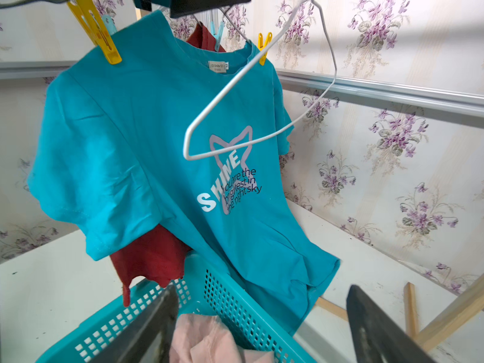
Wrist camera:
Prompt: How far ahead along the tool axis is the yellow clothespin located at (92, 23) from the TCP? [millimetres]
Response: 166 mm

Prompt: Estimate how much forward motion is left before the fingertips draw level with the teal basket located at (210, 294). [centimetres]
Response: 21 cm

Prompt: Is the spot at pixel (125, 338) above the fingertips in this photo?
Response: nope

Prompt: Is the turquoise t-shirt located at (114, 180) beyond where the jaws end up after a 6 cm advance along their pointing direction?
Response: yep

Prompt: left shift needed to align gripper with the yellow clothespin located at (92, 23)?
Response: yep

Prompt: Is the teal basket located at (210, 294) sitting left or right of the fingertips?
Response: left

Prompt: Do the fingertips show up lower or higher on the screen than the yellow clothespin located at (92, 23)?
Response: lower

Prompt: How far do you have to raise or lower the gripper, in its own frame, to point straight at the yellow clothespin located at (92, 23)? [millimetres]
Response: up 125 mm

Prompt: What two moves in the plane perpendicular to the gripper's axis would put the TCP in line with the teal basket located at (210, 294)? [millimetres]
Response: left 102 mm, down 284 mm

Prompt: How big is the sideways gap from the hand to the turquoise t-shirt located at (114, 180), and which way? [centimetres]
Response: left 16 cm

